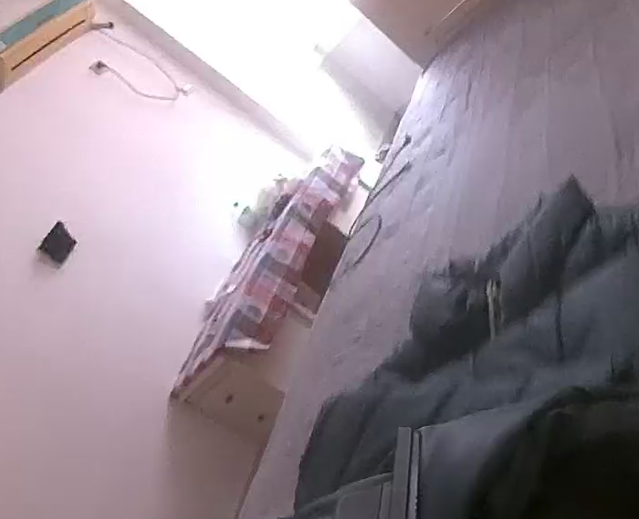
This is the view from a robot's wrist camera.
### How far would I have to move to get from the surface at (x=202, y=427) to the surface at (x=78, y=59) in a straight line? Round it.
~81 inches.

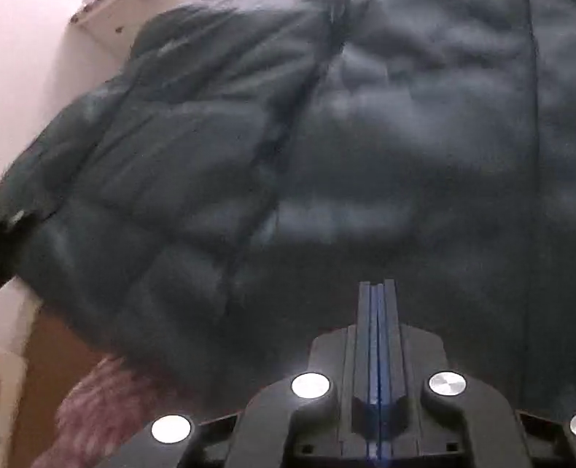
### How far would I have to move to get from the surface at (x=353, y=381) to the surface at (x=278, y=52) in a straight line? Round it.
~11 inches.

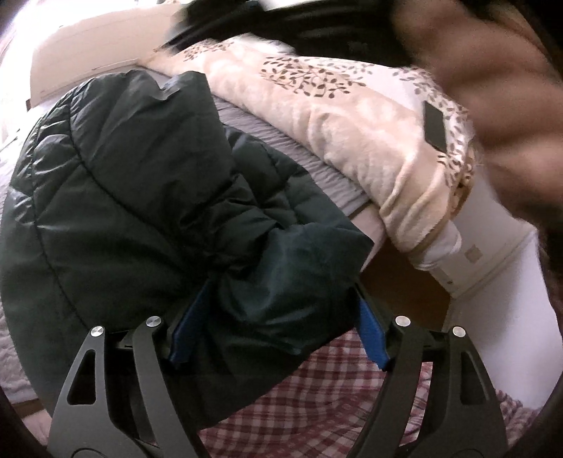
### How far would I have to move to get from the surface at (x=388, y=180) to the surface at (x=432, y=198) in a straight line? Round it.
~4 inches.

